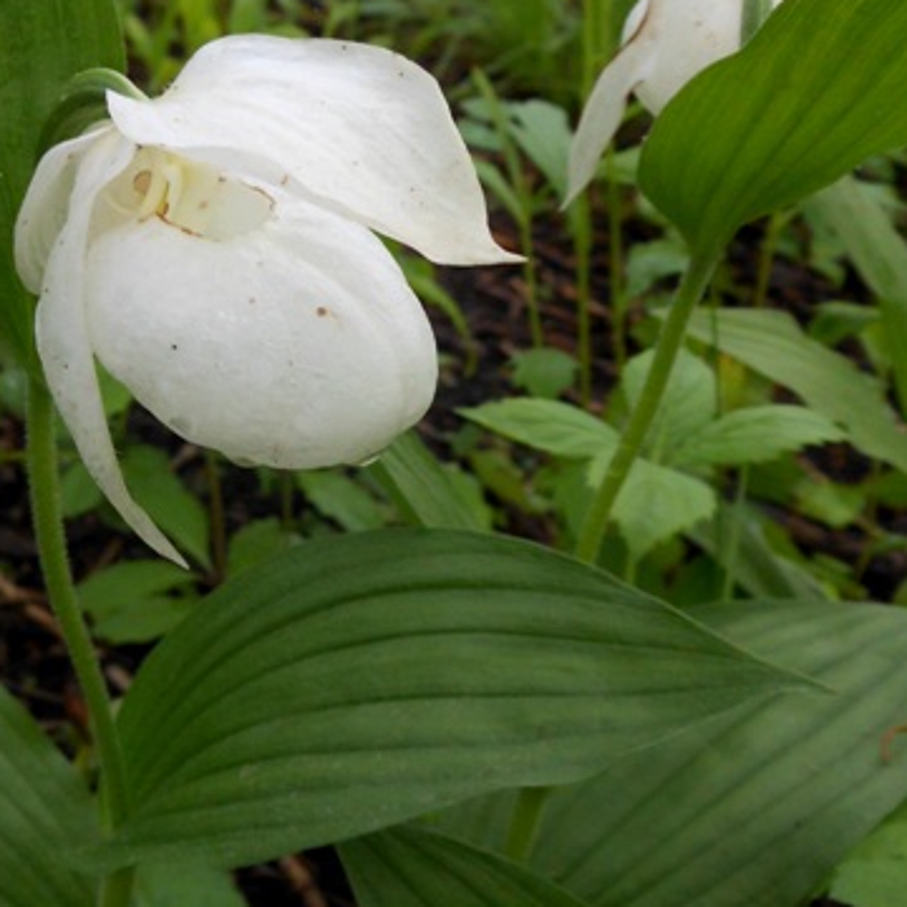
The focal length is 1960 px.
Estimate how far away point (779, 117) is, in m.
0.276
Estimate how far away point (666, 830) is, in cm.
32.5
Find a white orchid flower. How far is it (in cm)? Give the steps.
Position in the image: (250, 255)
Opposite edges: (64, 416), (442, 99)
Apparent size = √((442 − 64)² + (416 − 99)²) = 493 px
True size ≈ 6.2 cm
Depth = focal length × true size / apparent size = 1960 × 6.2 / 493 = 24.6 cm
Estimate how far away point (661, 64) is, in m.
0.297
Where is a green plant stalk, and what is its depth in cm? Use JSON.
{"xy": [112, 885], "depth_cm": 31.3}
